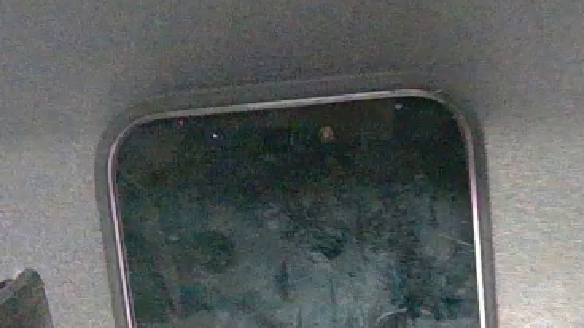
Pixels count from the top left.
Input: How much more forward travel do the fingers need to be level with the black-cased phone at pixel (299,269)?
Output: 1.2 in
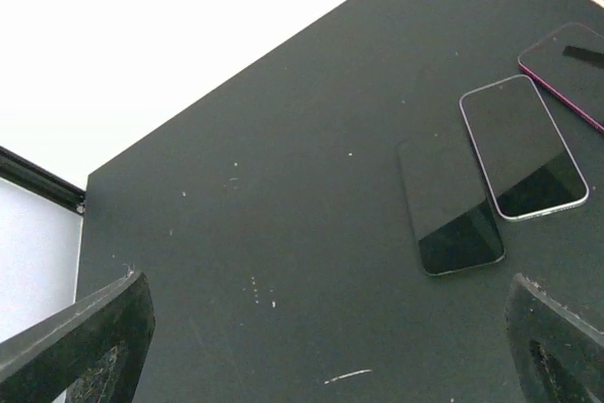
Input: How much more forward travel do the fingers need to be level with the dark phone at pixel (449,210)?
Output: 9.3 in
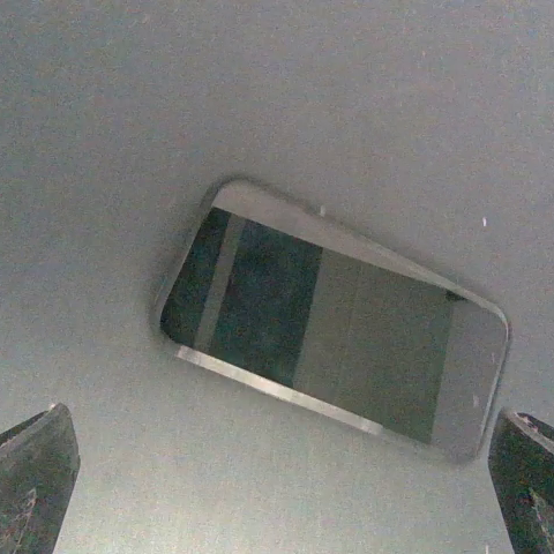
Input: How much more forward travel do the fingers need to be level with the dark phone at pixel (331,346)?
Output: 3.5 in
